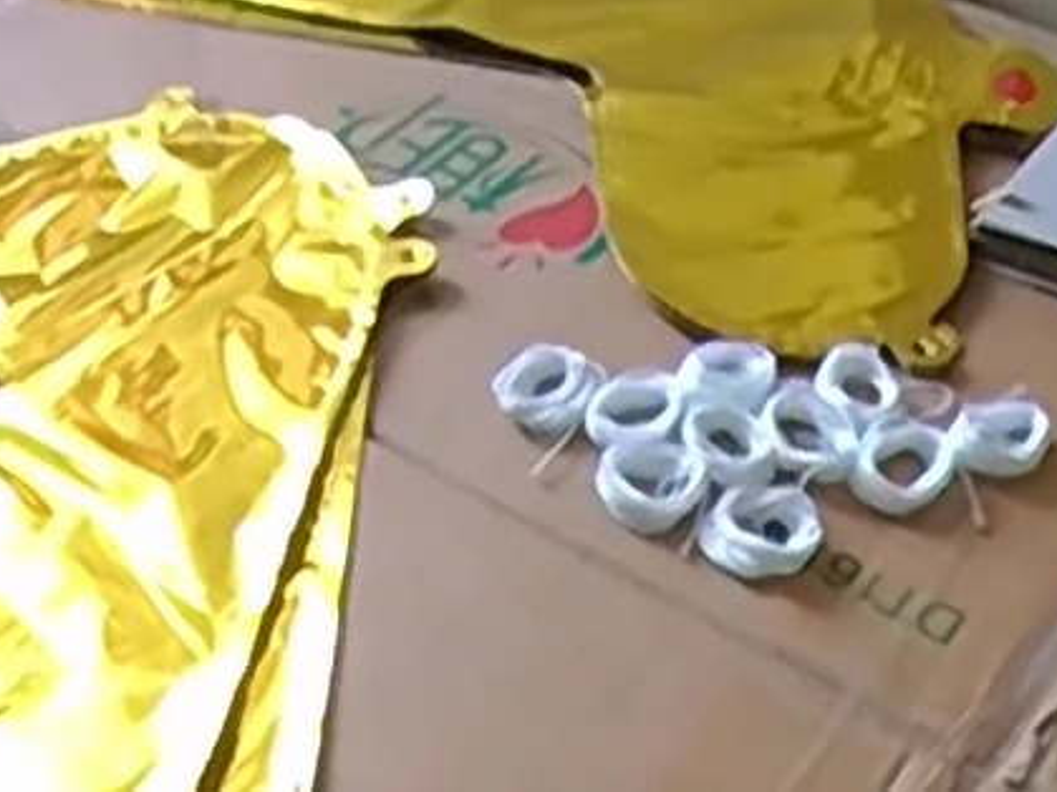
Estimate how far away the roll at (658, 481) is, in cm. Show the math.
Edges: (594, 487), (708, 487)
True size ≈ 3.1 cm
Size in the image = 708 - 594 = 114 px
Focal length ≈ 1750 px
Distance = focal length · true size / size in the image = 1750 · 3.1 / 114 = 47.6 cm
